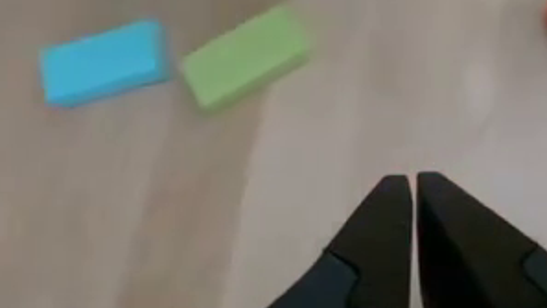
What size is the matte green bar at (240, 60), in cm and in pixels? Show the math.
True span ~ 6.0 cm
Edge pixels: (192, 87), (301, 27)
Span in pixels = sqrt((301 - 192)**2 + (87 - 27)**2) = 124 px
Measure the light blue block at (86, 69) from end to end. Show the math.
True span ~ 6.3 cm
Edge pixels: (42, 82), (165, 47)
Span in pixels = sqrt((165 - 42)**2 + (82 - 47)**2) = 128 px
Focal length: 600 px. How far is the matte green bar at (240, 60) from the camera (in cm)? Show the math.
Distance from the camera = focal length * true span / span in pixels = 600 * 6.0 / 124 = 29.0 cm
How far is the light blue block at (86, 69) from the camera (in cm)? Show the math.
Distance from the camera = focal length * true span / span in pixels = 600 * 6.3 / 128 = 29.5 cm
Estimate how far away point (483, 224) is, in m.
0.09
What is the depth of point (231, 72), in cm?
28.9
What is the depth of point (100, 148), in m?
0.30
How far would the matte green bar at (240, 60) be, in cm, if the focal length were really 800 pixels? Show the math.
Distance from the camera = focal length * true span / span in pixels = 800 * 6.0 / 124 = 38.7 cm
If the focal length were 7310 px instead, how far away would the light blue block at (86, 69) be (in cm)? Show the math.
Distance from the camera = focal length * true span / span in pixels = 7310 * 6.3 / 128 = 359.8 cm
